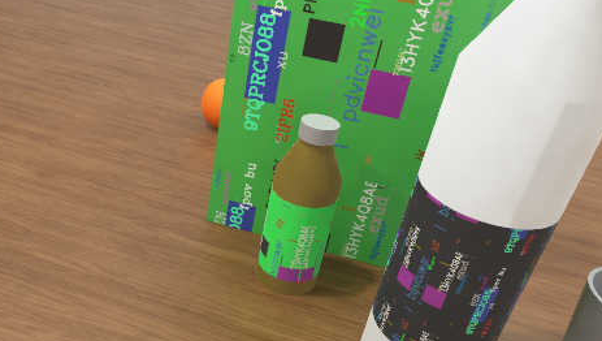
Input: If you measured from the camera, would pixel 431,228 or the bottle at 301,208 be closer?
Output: Pixel 431,228 is closest.
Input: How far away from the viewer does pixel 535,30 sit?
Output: Pixel 535,30 sits about 32.8 cm away.
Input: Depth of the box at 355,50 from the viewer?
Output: 48.7 cm.
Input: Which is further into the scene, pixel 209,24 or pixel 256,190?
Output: Pixel 209,24, I'd say.
